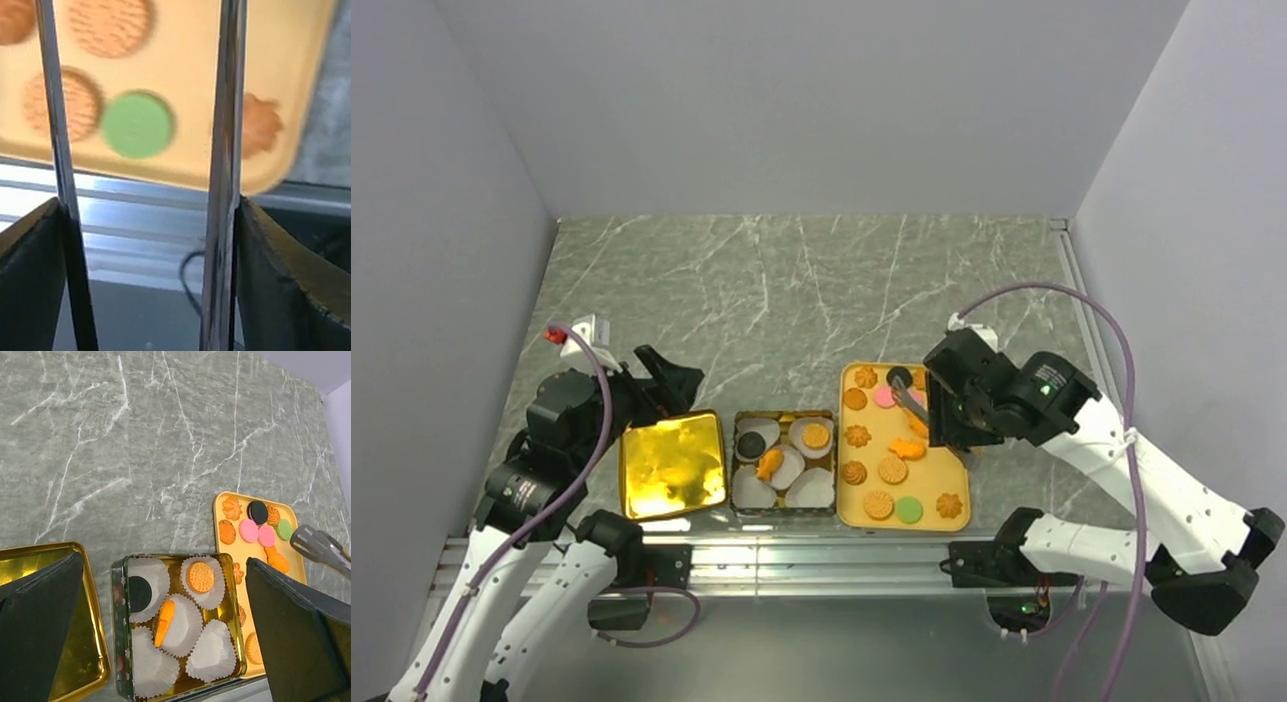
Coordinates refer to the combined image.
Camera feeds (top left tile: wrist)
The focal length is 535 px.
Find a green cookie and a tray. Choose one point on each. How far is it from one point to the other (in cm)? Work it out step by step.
Green cookie: at (138, 124), depth: about 33.8 cm
Tray: at (301, 0), depth: about 30.4 cm
Difference across the image: about 11.7 cm
Depth difference = 33.8 - 30.4 = 3.4 cm
Distance = sqrt(difference across the image^2 + depth difference^2) = sqrt(11.7^2 + 3.4^2) = 12.2 cm
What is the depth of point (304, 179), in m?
0.353
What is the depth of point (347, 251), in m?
0.338
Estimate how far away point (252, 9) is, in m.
0.309
